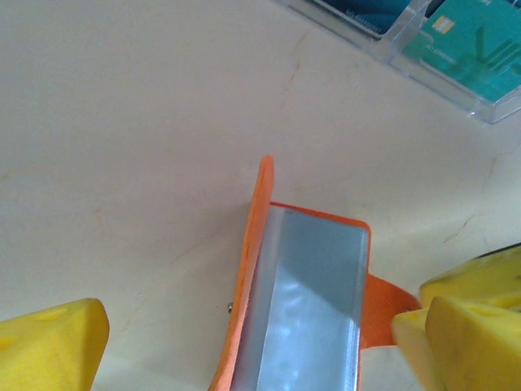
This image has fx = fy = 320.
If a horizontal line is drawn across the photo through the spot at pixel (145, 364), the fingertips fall above it.
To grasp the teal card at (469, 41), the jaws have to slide right.
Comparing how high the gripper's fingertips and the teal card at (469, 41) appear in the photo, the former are lower.
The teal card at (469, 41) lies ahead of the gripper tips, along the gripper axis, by 0.16 m.
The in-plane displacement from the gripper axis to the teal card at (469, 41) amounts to 0.13 m to the right and 0.07 m up.
